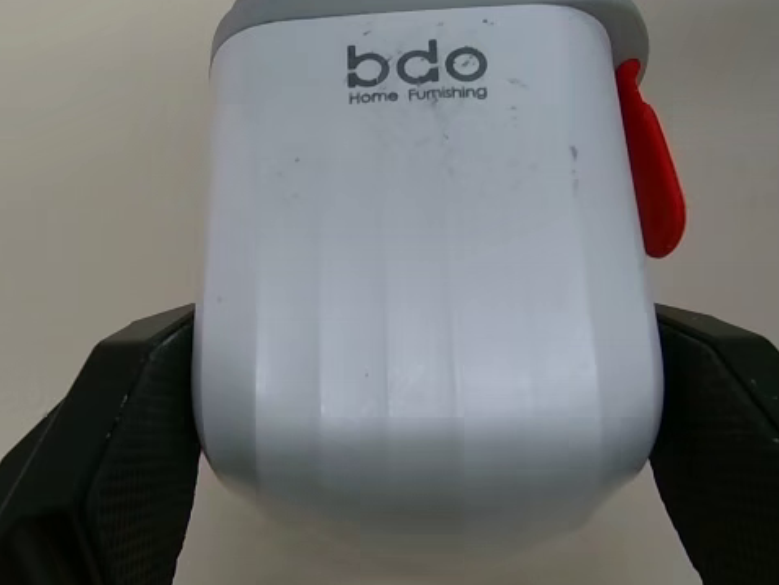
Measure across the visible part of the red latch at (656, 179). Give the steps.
True span ~ 3.1 cm
Endpoints: (636, 61), (669, 254)
Span in the image = sqrt((669 - 636)**2 + (254 - 61)**2) = 196 px
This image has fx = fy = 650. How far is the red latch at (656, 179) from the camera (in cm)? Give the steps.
Depth = focal length * true span / span in the image = 650 * 3.1 / 196 = 10.3 cm
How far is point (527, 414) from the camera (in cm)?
7.1
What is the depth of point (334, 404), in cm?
7.2
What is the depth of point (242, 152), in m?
0.087
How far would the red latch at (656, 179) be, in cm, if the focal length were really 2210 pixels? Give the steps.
Depth = focal length * true span / span in the image = 2210 * 3.1 / 196 = 35.0 cm
